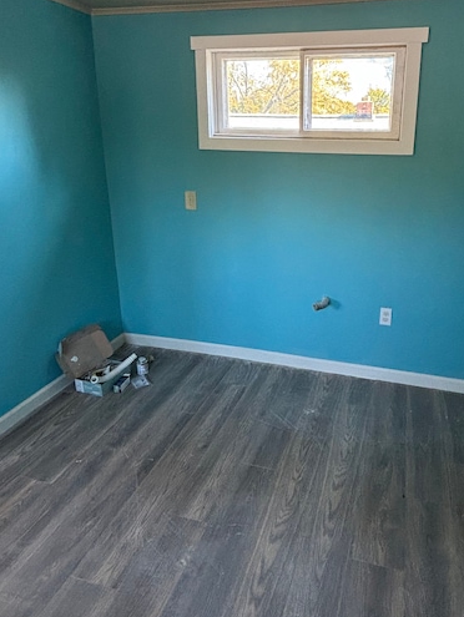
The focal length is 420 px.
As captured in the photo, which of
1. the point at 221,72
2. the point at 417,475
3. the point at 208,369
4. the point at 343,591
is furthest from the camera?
the point at 208,369

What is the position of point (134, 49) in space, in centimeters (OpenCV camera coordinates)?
(-59, -161, 246)

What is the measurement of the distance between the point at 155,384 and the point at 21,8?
221 centimetres

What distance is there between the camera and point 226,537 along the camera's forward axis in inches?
70.9

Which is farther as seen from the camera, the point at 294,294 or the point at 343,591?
the point at 294,294

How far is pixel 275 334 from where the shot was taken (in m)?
2.85

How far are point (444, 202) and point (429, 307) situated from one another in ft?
2.07

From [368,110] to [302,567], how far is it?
7.14ft

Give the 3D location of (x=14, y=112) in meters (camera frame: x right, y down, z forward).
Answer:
(-1.08, -1.02, 2.17)

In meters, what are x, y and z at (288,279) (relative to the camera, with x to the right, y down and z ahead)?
(0.39, -0.20, 2.66)

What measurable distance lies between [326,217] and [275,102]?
76cm

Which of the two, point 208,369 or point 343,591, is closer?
point 343,591

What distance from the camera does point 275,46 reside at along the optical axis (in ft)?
7.11

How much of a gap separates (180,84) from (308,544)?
96.7 inches

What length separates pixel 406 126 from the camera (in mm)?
2028

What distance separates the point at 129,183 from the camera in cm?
282

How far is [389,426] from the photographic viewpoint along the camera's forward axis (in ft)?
7.53

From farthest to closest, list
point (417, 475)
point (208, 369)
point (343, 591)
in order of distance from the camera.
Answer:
point (208, 369), point (417, 475), point (343, 591)

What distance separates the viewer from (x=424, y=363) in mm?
2512

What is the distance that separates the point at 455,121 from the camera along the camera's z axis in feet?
6.34

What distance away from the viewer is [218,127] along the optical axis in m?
2.50

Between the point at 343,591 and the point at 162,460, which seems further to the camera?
the point at 162,460

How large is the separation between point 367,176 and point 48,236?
1863 millimetres
